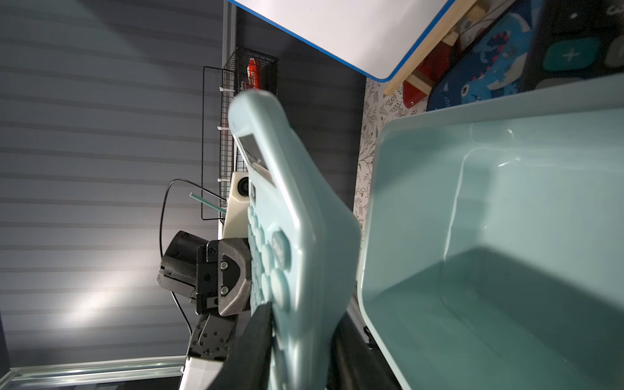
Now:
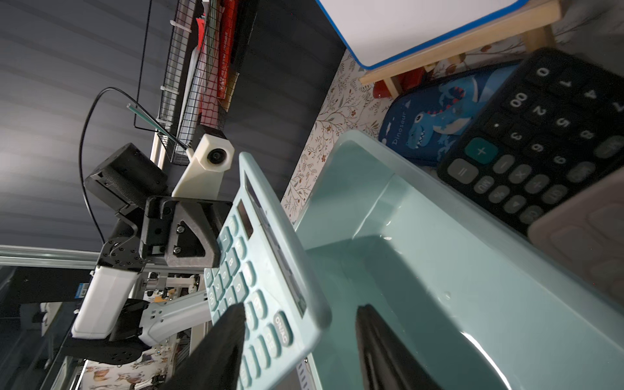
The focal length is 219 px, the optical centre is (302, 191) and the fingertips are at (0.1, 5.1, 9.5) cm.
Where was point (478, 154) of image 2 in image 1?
[569, 60]
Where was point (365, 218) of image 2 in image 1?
[450, 225]
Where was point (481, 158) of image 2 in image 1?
[576, 62]
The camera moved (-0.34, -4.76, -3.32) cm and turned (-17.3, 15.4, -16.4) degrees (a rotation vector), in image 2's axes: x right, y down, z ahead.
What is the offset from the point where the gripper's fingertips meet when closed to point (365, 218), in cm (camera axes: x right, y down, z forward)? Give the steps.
In image 1: (450, 225)
Lens distortion: small
Corrected for the turn = (450, 225) rotated by (17.3, -15.4, 16.4) degrees = (370, 186)
Disparity in y = 186 − 218 = -32 px
Pixels from centre = 186 − 191 = -5 px
Depth = (focal length × move down − pixels from centre × move ahead) ÷ disparity = (219 × (-4.76) − (-5) × (-3.32)) ÷ (-32) = (-1042.44 − 16.6) ÷ (-32) = -1059.04 ÷ (-32) = 33.1 cm
Right of the camera ≈ 9.5 cm
Down from the camera ≈ 3.8 cm
From the fingertips = (right, down, depth) − fingertips = (9.5, 3.8, 33.1) − (0.1, 5.1, 9.5) = (9.4, -1.3, 23.6) cm
Between the fingers? no
